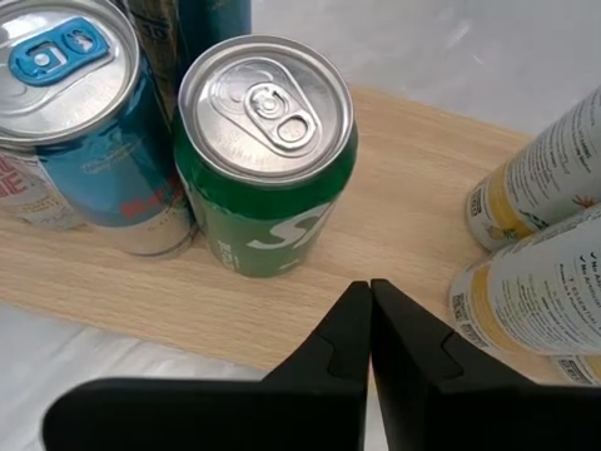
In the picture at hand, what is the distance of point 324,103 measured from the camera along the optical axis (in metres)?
0.130

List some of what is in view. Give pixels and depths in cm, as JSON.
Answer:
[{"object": "blue can", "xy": [60, 113], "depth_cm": 10.8}]

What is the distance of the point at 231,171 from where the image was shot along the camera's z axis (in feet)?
0.395

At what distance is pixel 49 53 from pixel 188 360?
19.7 centimetres

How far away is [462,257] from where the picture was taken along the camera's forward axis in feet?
0.817

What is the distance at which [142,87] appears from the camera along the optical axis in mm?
117

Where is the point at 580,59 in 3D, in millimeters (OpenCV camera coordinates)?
(265, -157, 370)

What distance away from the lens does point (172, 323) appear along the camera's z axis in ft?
0.720

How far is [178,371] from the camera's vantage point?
10.07 inches

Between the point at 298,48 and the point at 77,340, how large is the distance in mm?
226

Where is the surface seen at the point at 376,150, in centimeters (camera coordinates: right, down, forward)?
(5.0, -4.9, 26.6)

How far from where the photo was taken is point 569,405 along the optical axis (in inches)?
1.30

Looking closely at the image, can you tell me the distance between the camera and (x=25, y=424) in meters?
0.239

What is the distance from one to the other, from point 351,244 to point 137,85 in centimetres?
15.9

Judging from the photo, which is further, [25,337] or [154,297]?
[25,337]

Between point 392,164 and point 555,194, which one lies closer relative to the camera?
point 555,194

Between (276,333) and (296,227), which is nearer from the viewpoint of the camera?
(296,227)

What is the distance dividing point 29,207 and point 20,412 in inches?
5.25
